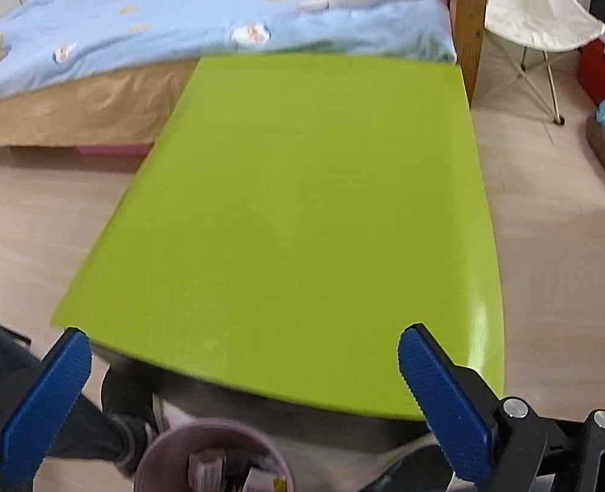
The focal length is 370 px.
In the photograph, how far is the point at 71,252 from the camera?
88.7 cm

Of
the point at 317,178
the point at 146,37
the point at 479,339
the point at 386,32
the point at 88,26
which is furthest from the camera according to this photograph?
the point at 88,26

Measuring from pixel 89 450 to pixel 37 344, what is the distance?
516 millimetres

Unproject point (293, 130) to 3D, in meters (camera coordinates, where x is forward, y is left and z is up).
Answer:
(0.492, 0.010, 0.159)

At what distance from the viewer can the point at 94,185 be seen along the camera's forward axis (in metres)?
1.040

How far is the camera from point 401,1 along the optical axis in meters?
0.613

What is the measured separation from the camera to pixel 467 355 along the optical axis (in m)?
0.301

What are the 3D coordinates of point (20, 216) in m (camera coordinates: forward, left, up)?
(0.990, 0.951, 0.090)

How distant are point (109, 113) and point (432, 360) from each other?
98.7cm

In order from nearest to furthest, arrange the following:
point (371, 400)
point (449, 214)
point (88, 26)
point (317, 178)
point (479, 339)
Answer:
point (371, 400) → point (479, 339) → point (449, 214) → point (317, 178) → point (88, 26)

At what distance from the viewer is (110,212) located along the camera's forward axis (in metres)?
0.966

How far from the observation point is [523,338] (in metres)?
0.674

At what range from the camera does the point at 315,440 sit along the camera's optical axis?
0.597 metres

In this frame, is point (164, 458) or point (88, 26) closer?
point (164, 458)

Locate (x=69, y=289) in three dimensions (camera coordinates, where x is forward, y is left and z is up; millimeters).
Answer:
(378, 275, -55)

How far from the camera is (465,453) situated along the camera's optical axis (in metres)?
0.072

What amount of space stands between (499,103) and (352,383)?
1272mm

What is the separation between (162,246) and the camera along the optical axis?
0.388 m

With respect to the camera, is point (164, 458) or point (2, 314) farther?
point (2, 314)

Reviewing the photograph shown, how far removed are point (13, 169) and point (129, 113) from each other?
2.661ft

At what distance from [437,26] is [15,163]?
1.572 meters

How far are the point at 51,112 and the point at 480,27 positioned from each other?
3.644ft

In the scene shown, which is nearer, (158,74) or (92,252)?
(92,252)
